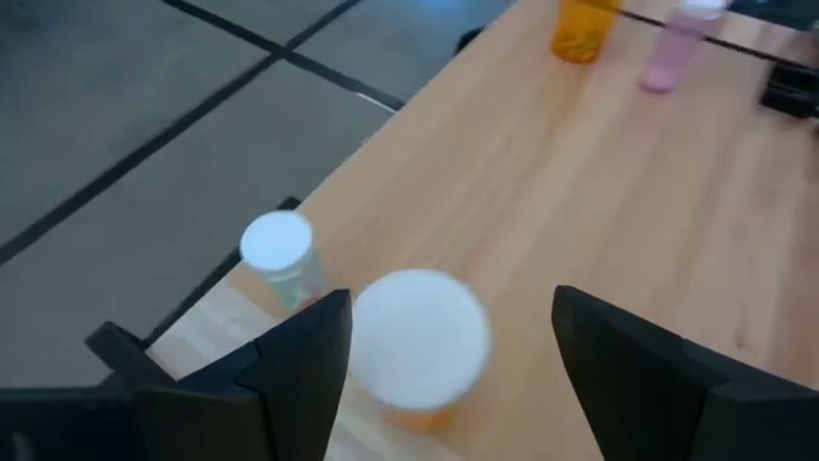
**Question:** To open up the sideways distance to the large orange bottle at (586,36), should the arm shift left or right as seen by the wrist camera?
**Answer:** Left.

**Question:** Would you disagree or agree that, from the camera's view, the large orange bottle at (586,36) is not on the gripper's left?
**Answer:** Agree.

